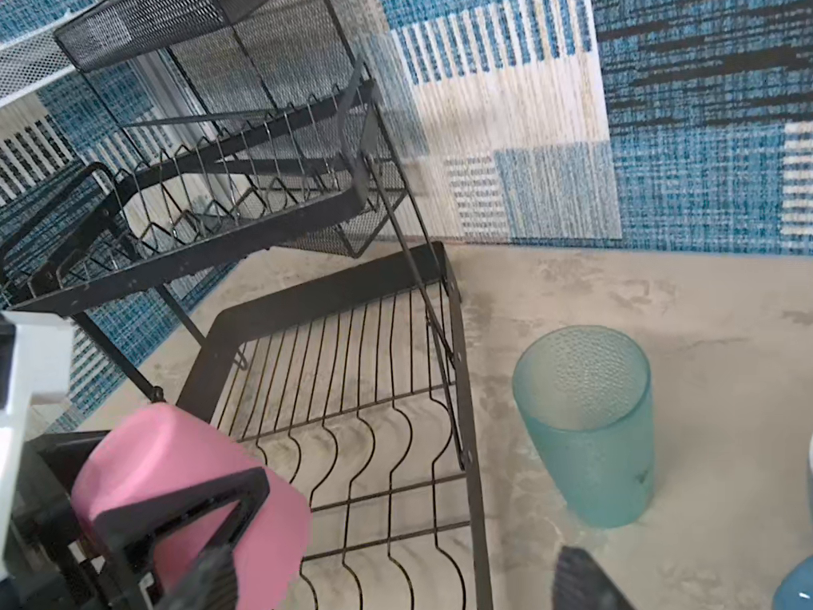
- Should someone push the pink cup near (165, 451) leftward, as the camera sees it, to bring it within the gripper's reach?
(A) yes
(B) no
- (B) no
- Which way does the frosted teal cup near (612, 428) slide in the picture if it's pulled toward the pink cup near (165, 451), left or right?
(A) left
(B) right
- (A) left
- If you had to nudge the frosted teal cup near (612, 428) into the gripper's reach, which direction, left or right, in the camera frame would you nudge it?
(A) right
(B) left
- (B) left
